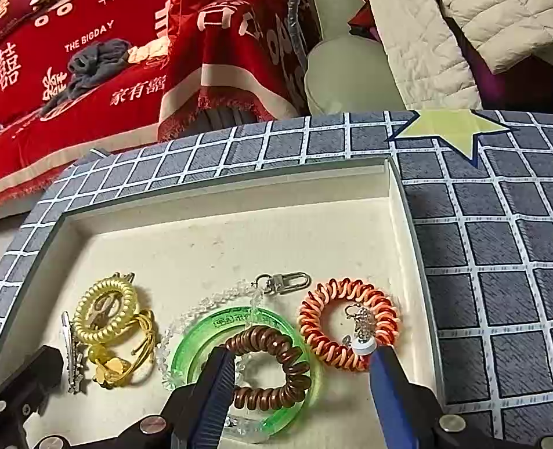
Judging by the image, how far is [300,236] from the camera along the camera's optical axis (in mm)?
244

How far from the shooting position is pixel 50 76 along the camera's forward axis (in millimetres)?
1410

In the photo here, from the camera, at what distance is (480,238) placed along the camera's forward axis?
207mm

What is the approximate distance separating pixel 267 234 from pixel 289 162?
0.086 meters

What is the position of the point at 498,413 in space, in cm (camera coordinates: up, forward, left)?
(-8.9, 13.0, -10.7)

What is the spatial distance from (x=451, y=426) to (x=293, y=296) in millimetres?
147

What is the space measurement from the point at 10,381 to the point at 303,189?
0.717 ft

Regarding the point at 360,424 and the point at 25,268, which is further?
the point at 25,268

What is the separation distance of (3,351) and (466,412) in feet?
1.020

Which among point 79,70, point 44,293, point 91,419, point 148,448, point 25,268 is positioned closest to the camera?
point 148,448

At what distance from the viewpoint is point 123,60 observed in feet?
3.872

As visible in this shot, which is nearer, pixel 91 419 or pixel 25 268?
pixel 91 419

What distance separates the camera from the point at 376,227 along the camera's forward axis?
234mm

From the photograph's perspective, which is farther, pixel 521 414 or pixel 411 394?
pixel 521 414

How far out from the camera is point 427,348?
0.475 feet

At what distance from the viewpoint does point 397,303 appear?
0.622 ft

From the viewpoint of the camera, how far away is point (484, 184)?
24.1cm

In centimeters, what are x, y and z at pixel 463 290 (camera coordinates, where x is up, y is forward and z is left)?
(-3.6, 18.5, -10.9)

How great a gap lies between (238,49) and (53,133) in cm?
74.4

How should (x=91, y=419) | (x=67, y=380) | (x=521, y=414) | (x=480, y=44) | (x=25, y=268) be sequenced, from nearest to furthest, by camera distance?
(x=521, y=414)
(x=91, y=419)
(x=67, y=380)
(x=25, y=268)
(x=480, y=44)

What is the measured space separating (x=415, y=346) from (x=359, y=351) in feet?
0.106

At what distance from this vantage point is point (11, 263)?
1.057 ft

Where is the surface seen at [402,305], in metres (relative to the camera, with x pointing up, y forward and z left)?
(-0.044, 0.187, -0.071)
